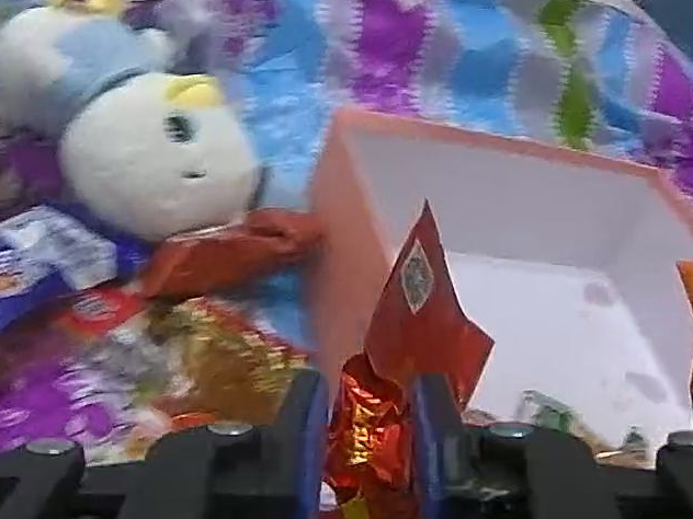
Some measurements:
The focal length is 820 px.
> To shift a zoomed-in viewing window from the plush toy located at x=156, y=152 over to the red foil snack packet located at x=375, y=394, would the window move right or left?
right
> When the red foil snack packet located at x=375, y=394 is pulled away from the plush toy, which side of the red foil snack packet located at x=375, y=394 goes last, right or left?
left
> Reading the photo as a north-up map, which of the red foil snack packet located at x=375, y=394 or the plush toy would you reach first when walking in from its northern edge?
the plush toy
